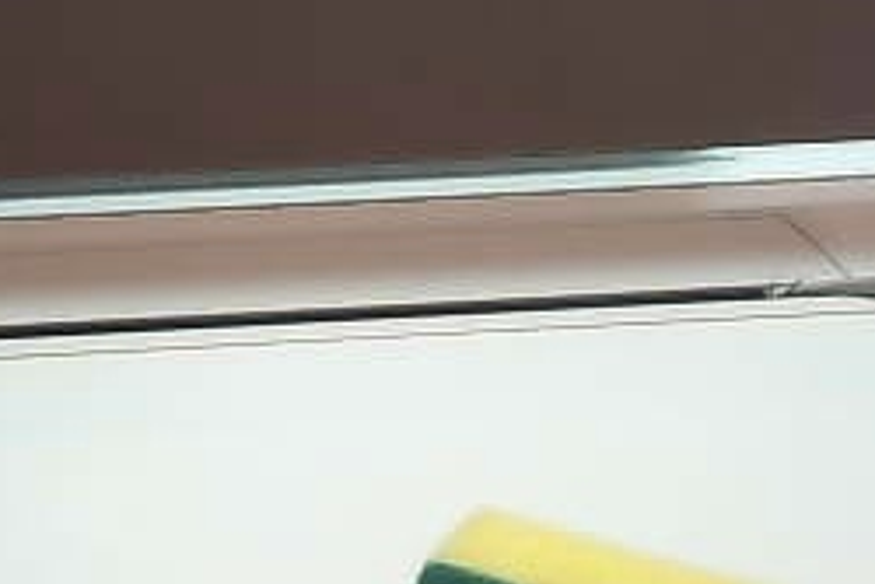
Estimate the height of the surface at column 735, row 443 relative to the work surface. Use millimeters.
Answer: Roughly 0 millimeters
